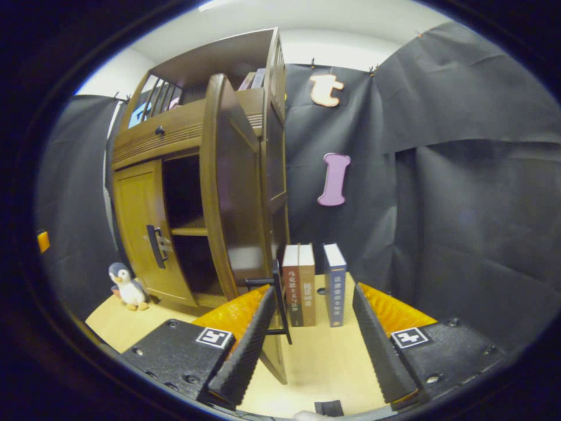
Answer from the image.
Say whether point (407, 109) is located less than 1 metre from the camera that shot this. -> Yes
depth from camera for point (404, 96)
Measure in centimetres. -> 56.9 centimetres
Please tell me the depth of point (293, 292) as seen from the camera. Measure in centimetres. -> 46.2 centimetres
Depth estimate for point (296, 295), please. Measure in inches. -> 18.3 inches
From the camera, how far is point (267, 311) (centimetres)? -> 11.7 centimetres
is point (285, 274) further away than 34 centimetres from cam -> Yes
